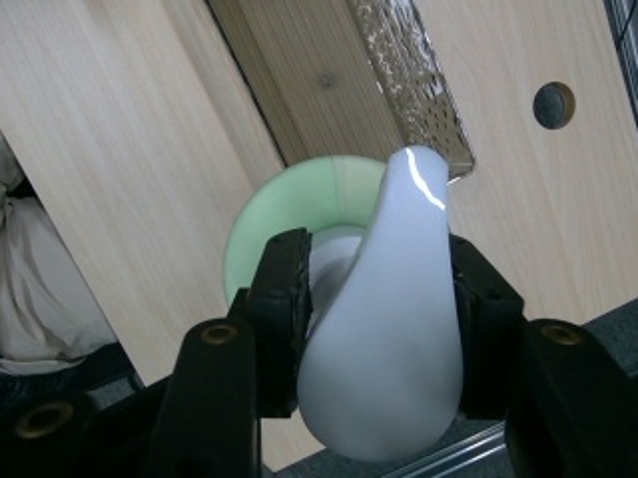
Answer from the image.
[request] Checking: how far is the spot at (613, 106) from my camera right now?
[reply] 46cm.
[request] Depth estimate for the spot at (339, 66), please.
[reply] 42cm.
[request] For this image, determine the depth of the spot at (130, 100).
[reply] 41cm.
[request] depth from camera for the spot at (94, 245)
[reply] 43cm.
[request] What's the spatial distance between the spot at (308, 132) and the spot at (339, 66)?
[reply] 7cm.
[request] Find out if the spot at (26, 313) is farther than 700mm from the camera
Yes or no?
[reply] No.
